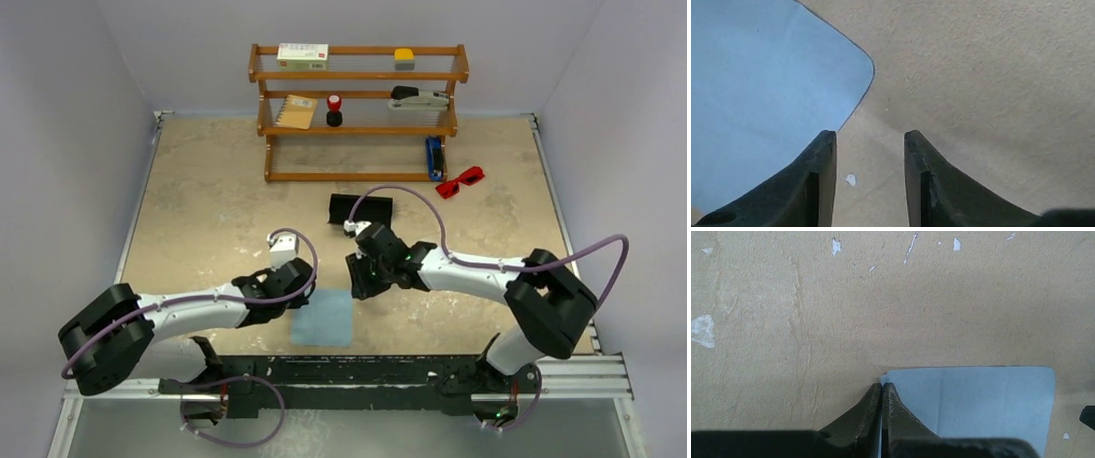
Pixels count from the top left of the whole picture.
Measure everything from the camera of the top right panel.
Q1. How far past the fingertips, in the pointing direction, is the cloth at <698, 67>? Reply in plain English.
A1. Projected onto the approach axis, the distance from the fingertips to the cloth at <698, 67> comes to 4.6 centimetres.

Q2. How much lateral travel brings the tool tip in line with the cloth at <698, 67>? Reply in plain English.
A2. For the fingers to line up with the cloth at <698, 67>, the hand should shift 7.9 centimetres to the left.

